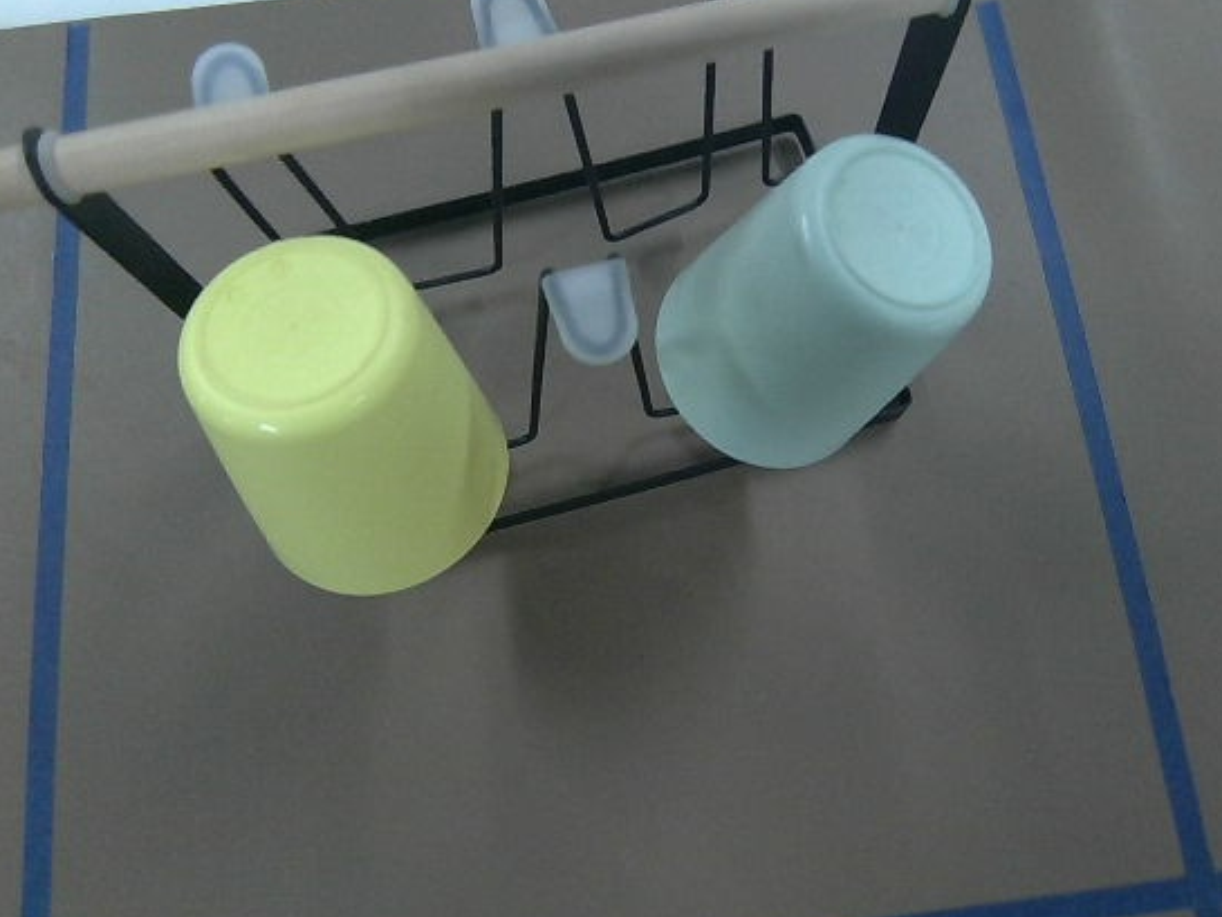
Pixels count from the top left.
Question: Putting the yellow cup near 350,415 into the spot the green cup near 828,303 currently occupies means moving it which way in the image, right or left?
Answer: right

Question: A gripper sweeps horizontally across the image from the left edge to the right edge. Which does it pass first, the yellow cup near 350,415 or the green cup near 828,303?
Answer: the yellow cup

